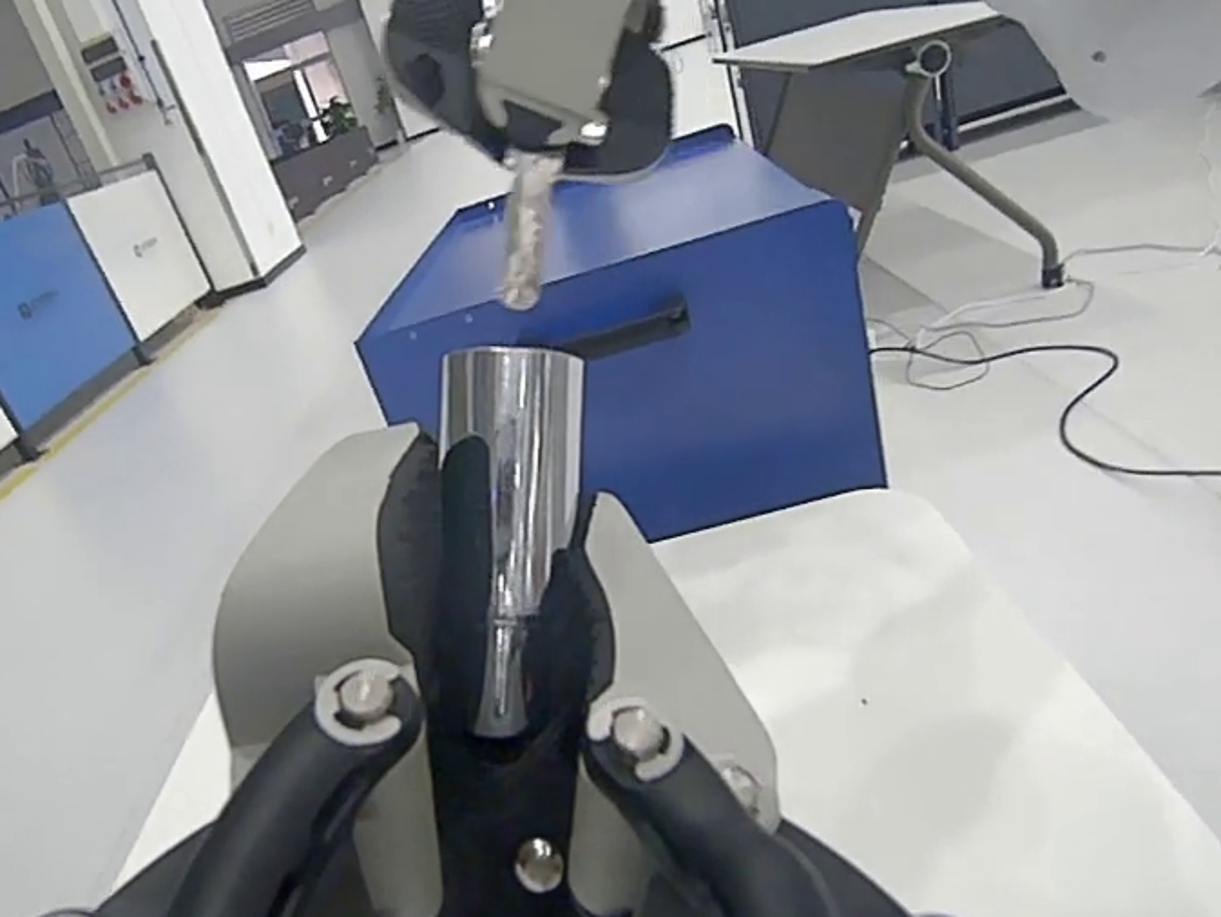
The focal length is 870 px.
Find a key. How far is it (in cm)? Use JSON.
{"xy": [524, 229], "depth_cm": 15.9}
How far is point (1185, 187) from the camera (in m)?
2.679
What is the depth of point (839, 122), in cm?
254.2
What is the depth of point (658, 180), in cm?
102.6
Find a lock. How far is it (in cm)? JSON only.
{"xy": [508, 492], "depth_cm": 11.2}
